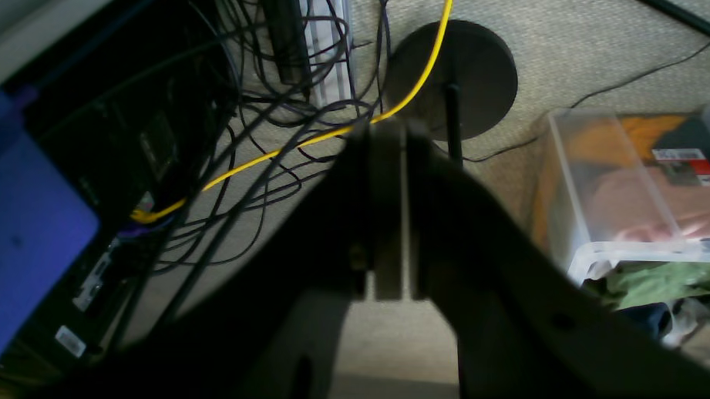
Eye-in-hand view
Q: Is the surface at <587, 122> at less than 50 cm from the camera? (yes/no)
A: No.
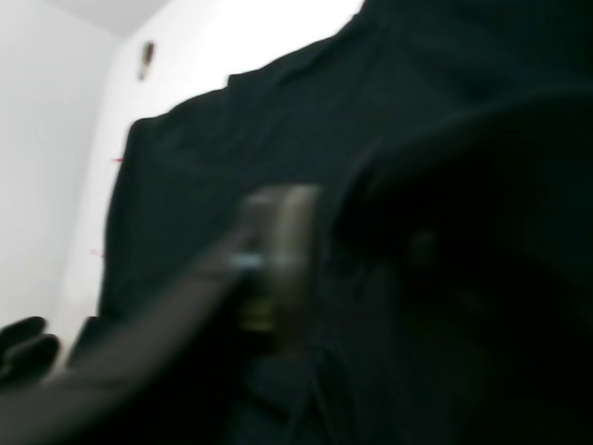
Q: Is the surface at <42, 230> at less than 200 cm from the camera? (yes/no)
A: Yes.
